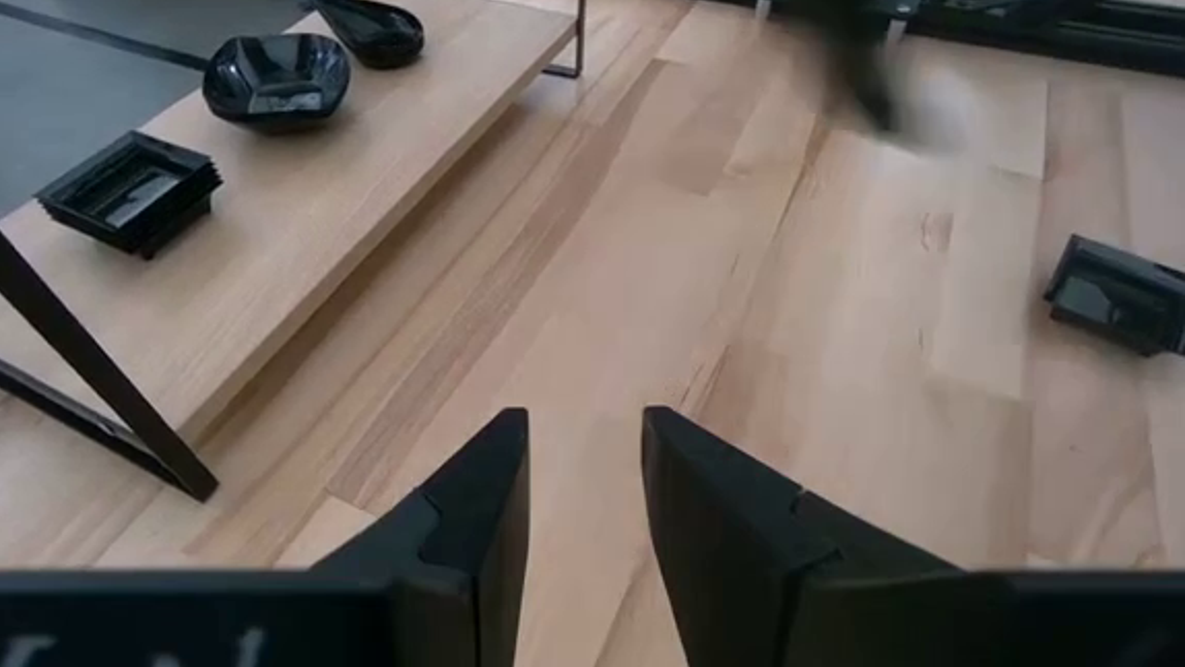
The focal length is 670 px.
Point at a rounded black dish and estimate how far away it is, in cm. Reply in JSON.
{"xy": [273, 75], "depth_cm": 40.0}
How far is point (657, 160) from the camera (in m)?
0.45
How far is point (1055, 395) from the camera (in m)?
0.32
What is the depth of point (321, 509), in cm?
29.5
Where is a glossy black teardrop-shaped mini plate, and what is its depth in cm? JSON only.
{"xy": [380, 29], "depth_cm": 44.4}
